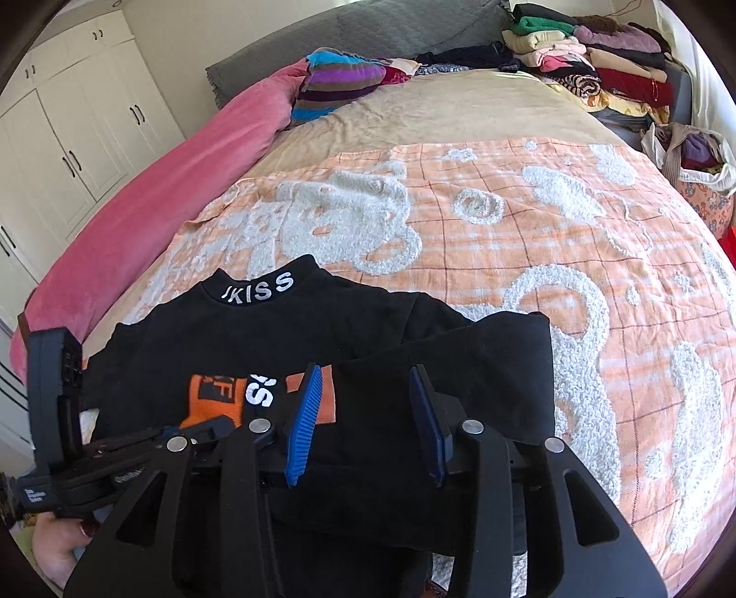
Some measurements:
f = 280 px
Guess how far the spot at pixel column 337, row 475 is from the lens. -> 6.0 inches
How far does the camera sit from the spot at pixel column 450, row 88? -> 30.3 inches
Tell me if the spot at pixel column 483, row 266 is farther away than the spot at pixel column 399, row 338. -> yes
